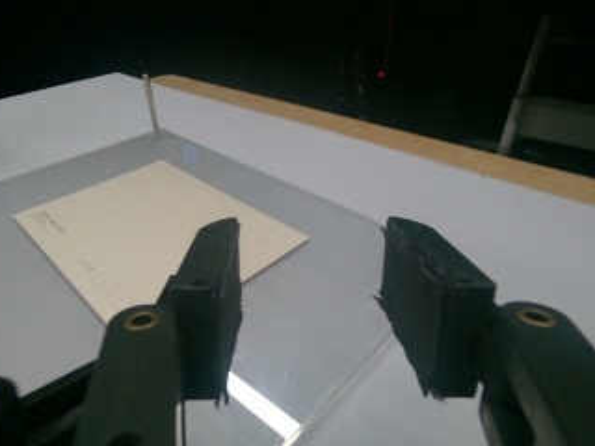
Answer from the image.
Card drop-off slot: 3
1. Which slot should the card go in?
Slot 3
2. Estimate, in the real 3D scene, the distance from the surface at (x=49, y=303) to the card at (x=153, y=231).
8.3 cm.
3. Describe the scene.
A dark two-fingered gripper is held open over a white table with a wooden edge. A cream card lies on a clear sheet on the table, near a thin upright metal pin. The background is very dark, with a small red light.
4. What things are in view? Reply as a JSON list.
["gripper fingers", "cream card", "clear sheet", "metal pin", "white table", "wooden table edge", "red light"]
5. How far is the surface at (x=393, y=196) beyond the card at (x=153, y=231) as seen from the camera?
4.8 cm.
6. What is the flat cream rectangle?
It looks like a cream-coloured card or sheet of stiff paper with some small print on it.
